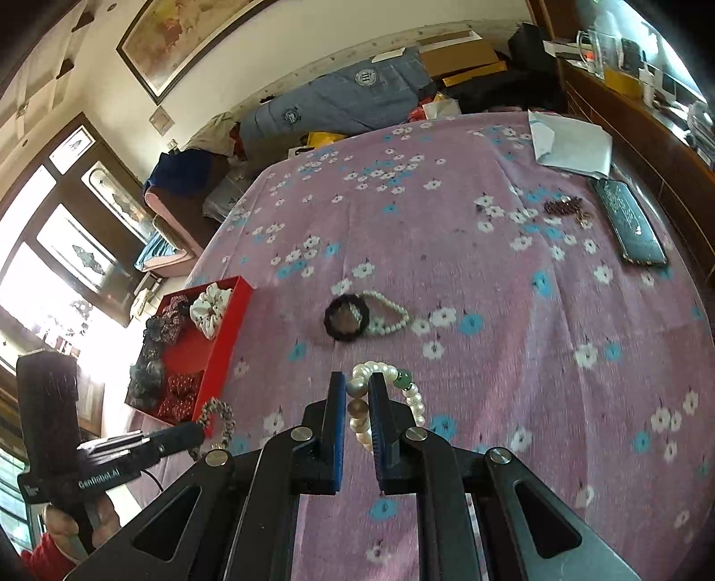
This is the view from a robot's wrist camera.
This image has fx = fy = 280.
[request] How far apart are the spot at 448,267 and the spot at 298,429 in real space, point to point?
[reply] roughly 0.251 meters
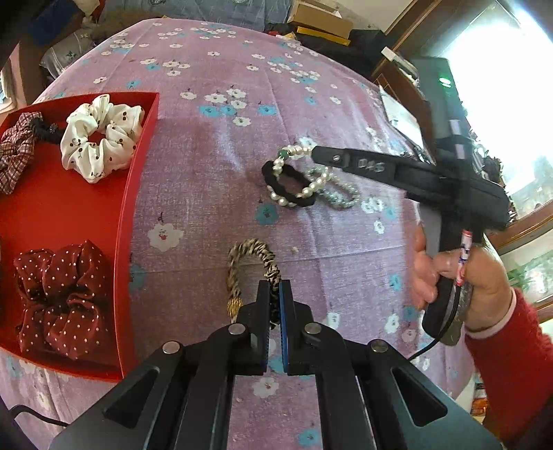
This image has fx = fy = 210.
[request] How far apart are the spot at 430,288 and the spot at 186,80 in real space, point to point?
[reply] roughly 0.359 meters
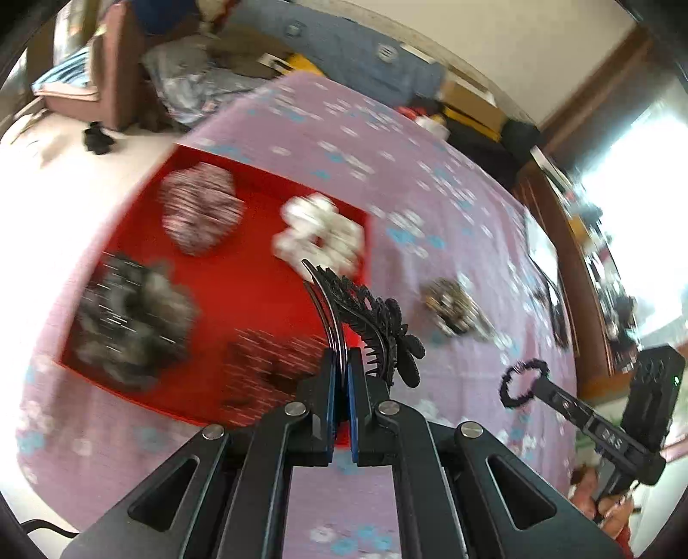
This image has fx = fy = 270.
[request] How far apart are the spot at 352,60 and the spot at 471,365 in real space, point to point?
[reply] roughly 1.583 meters
